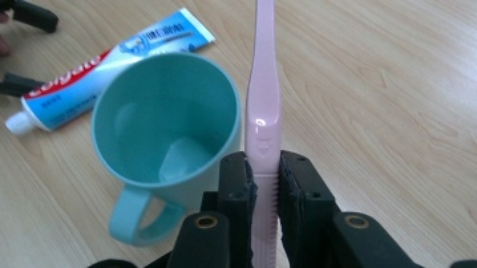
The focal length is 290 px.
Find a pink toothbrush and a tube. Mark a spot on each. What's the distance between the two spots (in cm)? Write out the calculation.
Pink toothbrush: pixel (263, 100), depth ≈ 8.9 cm
Tube: pixel (56, 102), depth ≈ 25.9 cm
Difference in the image plane ≈ 17.5 cm
Depth difference = 25.9 − 8.9 = 17.0 cm
Straight-line distance = √(difference in the image plane² + depth difference²) = √(17.5² + 17.0²) = 24.4 cm
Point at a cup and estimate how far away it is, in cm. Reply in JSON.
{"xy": [166, 124], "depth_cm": 22.7}
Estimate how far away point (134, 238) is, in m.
0.159
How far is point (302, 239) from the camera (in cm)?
7.6
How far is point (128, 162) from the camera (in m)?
0.200
